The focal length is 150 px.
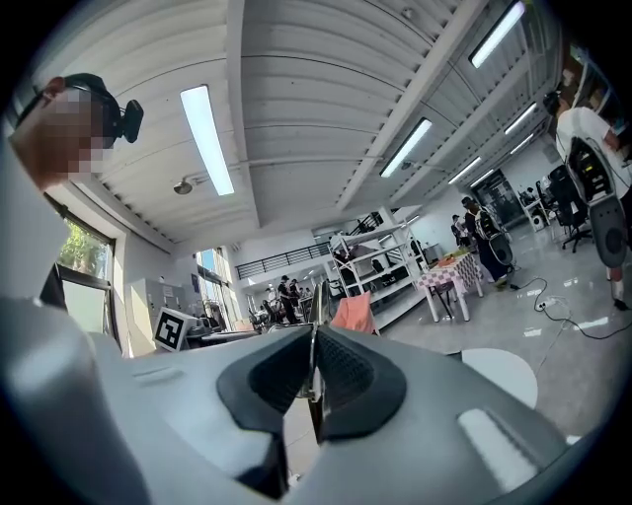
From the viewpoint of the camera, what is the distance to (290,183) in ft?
7.518

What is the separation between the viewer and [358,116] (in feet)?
4.747

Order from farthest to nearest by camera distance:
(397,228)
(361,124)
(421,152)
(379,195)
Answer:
(379,195) > (397,228) > (421,152) > (361,124)

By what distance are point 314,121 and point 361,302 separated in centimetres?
256.0

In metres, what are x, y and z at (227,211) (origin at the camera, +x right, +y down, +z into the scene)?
(-1.505, -0.684, 2.279)

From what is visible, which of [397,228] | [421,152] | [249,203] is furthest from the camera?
[397,228]

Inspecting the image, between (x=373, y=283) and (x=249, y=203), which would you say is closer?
(x=249, y=203)

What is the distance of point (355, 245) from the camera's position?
334.9 cm

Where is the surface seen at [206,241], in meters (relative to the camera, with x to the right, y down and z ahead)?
(-2.106, -0.199, 2.499)

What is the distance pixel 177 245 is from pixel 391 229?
4.674 meters

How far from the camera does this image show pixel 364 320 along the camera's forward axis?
1.867m

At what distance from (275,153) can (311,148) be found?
0.493 m

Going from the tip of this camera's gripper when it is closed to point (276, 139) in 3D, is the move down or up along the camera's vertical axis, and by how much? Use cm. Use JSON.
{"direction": "up", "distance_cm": 136.1}

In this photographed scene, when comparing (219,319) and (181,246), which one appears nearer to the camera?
(181,246)

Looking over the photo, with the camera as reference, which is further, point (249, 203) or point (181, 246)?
point (181, 246)

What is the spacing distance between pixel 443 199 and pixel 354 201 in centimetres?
317.4

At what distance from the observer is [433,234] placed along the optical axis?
4480 millimetres

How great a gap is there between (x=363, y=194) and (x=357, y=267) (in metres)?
1.791

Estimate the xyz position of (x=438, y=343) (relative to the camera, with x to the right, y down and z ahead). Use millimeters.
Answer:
(1482, 1112, 1301)

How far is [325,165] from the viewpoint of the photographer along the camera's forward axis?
213.9 centimetres

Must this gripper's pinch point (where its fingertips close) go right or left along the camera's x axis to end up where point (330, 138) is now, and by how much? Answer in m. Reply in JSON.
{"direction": "right", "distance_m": 0.202}

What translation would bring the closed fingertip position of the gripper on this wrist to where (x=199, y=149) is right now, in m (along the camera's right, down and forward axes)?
(-0.958, -0.907, 0.796)

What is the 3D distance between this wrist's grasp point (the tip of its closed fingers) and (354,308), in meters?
2.454

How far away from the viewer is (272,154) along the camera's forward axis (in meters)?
1.637

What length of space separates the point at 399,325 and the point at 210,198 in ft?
12.328

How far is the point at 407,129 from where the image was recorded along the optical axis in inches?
68.94

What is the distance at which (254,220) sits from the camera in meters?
2.553
